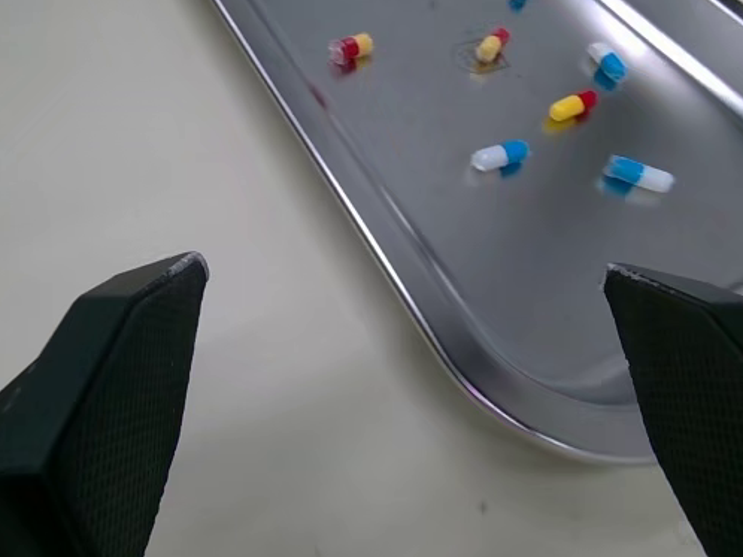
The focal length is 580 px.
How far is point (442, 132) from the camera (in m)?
0.212
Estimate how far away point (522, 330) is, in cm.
16.7
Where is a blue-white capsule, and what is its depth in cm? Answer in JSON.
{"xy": [619, 167], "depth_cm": 20.4}
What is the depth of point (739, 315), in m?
0.072
